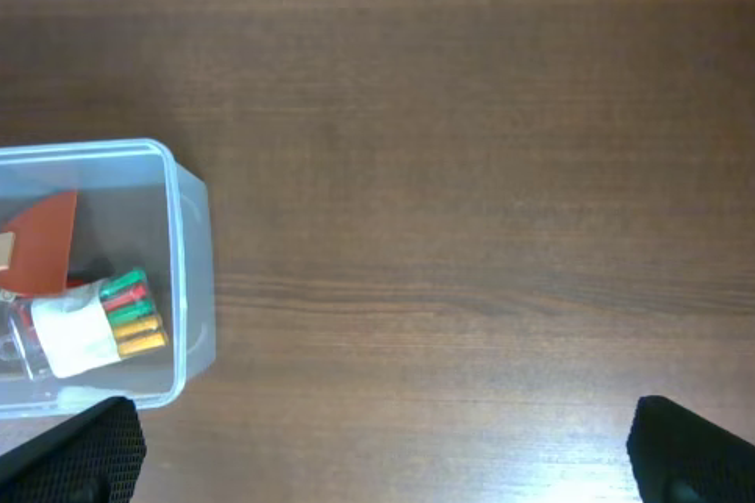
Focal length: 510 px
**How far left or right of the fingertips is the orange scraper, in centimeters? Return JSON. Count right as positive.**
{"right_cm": -30.2}

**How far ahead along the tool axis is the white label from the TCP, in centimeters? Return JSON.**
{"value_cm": 26.1}

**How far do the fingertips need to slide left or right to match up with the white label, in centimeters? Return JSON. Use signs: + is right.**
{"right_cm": -24.6}

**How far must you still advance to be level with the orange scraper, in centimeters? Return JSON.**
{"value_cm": 30.0}

